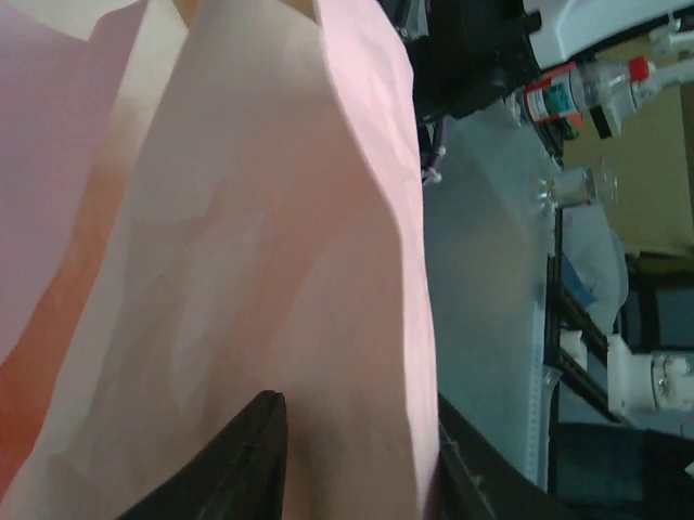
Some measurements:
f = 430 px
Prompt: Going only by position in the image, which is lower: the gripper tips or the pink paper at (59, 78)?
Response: the gripper tips

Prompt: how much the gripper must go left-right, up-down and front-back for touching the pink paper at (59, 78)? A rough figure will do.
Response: left 14 cm; up 7 cm; forward 15 cm

